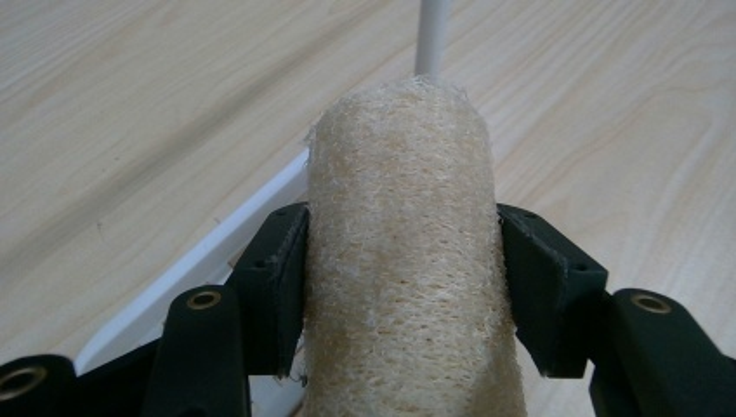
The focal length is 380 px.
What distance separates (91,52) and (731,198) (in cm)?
32.4

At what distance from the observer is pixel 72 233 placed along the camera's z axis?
0.162 m

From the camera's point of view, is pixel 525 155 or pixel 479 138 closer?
pixel 479 138

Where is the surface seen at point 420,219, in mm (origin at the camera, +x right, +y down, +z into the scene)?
(9, 2, 66)

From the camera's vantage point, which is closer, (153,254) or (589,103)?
(153,254)

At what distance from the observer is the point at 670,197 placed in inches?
6.33

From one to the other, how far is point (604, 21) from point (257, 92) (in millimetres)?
194

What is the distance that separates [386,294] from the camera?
63 millimetres

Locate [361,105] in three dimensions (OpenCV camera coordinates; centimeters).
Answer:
(-0.1, -2.0, 7.5)

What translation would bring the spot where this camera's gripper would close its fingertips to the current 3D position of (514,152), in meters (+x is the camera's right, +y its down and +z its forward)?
(0.058, -0.034, 0.059)

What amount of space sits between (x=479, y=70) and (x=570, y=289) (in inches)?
6.13

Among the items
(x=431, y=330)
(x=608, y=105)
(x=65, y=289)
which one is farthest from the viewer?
(x=608, y=105)

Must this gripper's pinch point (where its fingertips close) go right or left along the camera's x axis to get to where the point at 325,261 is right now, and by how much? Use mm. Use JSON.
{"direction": "left", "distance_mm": 18}

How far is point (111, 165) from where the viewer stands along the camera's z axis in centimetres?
17.6

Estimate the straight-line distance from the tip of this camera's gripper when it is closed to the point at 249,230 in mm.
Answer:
68

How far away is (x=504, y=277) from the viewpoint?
0.081 metres

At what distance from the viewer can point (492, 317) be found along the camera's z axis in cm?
6.6

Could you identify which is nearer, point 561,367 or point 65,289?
point 561,367

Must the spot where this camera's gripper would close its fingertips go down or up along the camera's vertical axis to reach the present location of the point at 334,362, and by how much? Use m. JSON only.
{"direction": "down", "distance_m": 0.018}

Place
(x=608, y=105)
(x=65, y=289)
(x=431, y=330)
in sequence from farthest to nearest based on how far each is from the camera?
1. (x=608, y=105)
2. (x=65, y=289)
3. (x=431, y=330)

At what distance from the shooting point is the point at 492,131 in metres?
0.178

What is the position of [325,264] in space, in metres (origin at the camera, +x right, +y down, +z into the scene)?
(-0.008, 0.011, 0.071)

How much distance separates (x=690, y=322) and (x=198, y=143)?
0.610 feet

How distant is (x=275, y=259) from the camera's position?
0.070 metres

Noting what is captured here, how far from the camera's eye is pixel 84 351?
0.126m

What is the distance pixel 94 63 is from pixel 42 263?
11.4 cm

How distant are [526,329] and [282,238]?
54mm
